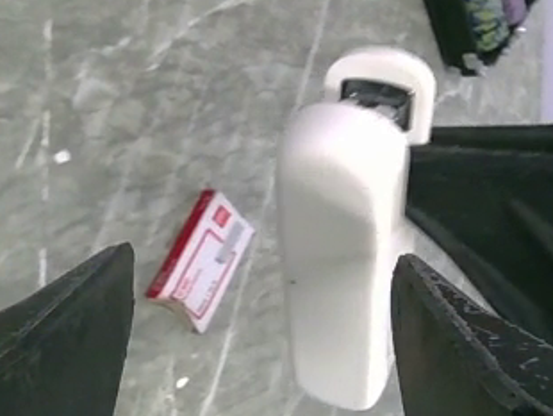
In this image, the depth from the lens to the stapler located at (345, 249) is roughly 17 cm.
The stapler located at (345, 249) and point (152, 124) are 21 cm apart.
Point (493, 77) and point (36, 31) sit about 48 cm from each other.
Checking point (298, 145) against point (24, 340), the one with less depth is point (24, 340).
